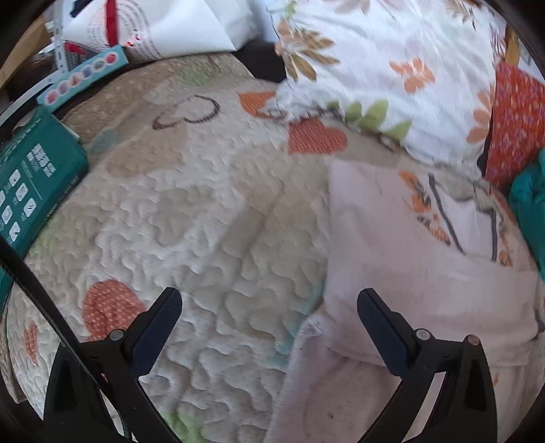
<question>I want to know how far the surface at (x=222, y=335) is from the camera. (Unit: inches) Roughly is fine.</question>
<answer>approx. 5 in</answer>
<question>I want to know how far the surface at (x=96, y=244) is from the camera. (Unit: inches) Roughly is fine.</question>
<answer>approx. 6 in</answer>
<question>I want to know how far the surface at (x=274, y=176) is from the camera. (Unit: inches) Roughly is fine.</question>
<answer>approx. 8 in</answer>
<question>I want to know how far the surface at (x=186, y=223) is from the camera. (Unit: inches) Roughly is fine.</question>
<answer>approx. 7 in</answer>
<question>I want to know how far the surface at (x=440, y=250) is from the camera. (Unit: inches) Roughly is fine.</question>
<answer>approx. 7 in</answer>
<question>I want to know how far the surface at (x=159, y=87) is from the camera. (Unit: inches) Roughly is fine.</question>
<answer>approx. 12 in</answer>
